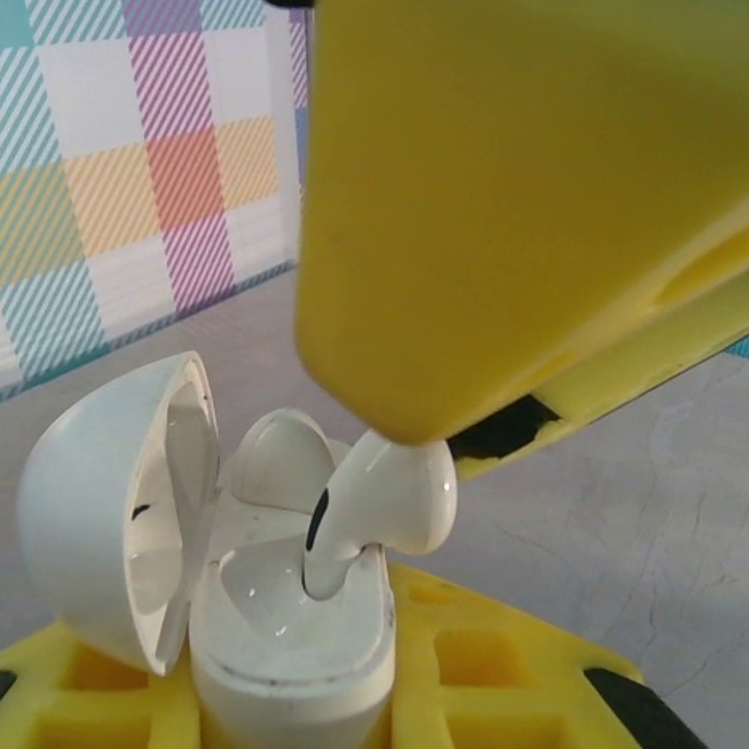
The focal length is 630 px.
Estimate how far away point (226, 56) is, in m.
0.639
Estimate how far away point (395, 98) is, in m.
0.041
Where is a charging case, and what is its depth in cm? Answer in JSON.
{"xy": [153, 549], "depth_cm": 6.4}
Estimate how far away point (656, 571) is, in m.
0.318
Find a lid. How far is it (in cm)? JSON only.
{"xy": [117, 483], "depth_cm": 5.6}
